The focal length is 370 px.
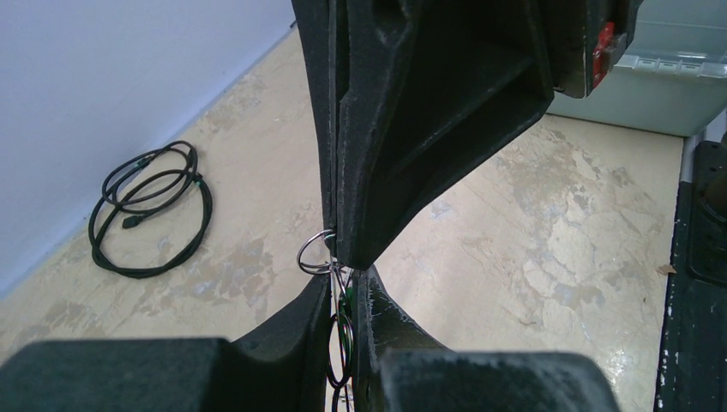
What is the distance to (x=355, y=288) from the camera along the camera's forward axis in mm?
119

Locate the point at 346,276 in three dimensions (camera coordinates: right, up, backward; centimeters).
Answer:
(-0.8, -2.4, -12.9)

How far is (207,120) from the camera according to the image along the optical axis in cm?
63.8

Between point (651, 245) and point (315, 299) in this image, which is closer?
point (315, 299)

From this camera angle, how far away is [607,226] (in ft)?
1.374

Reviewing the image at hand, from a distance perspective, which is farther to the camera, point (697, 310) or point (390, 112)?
point (697, 310)

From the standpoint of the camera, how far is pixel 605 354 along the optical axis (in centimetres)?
34.3

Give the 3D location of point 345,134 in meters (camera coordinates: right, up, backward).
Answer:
(-0.006, 0.018, -0.091)

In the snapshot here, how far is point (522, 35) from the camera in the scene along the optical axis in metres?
0.085

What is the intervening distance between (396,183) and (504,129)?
3.6 cm

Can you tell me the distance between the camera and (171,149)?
599 millimetres

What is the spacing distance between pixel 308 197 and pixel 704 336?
1.467 ft

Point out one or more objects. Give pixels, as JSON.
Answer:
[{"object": "keyring", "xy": [301, 254]}]

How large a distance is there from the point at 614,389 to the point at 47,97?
28.80 inches

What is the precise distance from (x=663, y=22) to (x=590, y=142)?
0.153 metres

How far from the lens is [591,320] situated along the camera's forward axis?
36.2cm

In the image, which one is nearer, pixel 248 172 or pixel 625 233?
pixel 625 233

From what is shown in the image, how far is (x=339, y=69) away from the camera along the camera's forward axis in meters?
0.085
